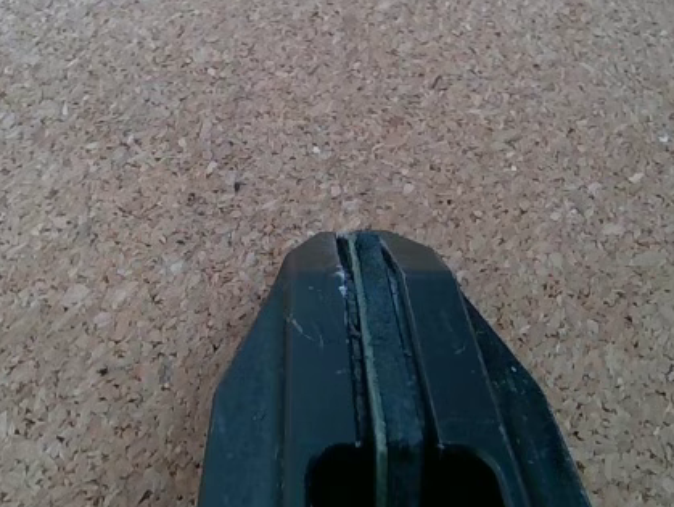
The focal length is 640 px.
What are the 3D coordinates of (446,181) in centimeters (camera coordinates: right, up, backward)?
(2.0, 1.4, -11.9)

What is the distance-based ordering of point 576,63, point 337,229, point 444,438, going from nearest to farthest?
1. point 444,438
2. point 337,229
3. point 576,63

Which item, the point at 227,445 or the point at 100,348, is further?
the point at 100,348

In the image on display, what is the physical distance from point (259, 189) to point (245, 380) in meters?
0.052

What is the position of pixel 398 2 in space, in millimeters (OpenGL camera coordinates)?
(14, 58, -143)

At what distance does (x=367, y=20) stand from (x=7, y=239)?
8.8 centimetres

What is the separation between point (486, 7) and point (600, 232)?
61 mm

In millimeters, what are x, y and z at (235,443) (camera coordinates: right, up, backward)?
(-10, -19, -63)

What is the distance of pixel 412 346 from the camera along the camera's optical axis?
7.1 cm

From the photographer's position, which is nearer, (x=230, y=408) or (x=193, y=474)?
(x=230, y=408)

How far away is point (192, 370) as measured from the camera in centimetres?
9.8

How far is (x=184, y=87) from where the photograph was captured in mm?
127

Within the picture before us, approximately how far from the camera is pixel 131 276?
0.105 m

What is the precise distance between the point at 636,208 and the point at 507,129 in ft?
0.090

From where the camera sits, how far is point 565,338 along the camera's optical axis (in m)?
0.104

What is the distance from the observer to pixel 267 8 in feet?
0.459

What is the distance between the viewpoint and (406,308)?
7.6cm

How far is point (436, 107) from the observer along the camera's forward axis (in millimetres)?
128

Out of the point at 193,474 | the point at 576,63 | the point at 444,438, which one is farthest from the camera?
the point at 576,63

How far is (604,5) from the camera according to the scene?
0.479 feet

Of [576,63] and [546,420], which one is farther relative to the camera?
[576,63]

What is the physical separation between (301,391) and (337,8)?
103 millimetres

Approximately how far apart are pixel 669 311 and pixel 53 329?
0.101 meters
